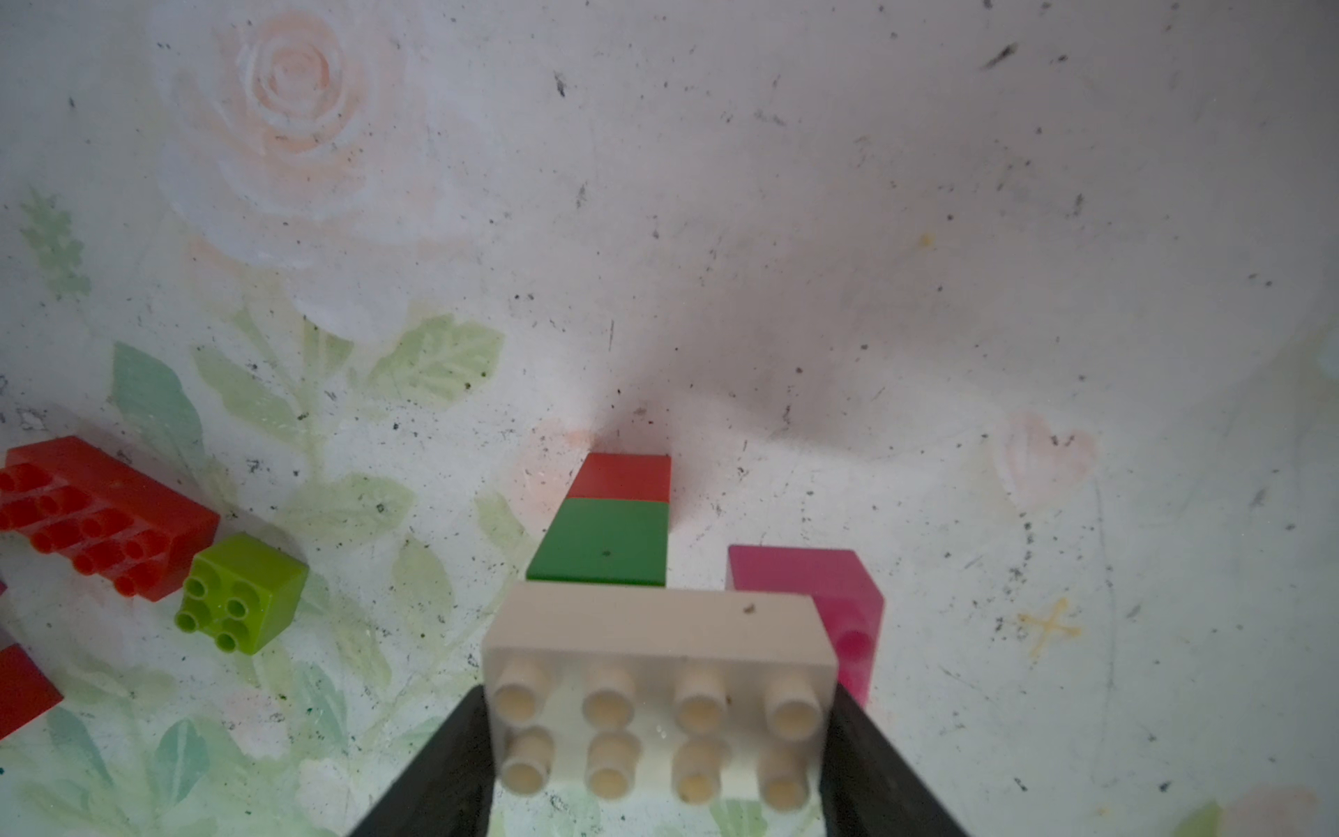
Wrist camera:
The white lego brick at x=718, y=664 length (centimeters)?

6.0 cm.

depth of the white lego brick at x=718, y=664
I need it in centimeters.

8.0 cm.

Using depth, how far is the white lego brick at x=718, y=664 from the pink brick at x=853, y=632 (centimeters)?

4.4 cm.

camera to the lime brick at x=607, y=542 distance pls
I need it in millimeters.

124 mm.

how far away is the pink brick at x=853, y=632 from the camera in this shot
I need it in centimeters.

10.7 cm.

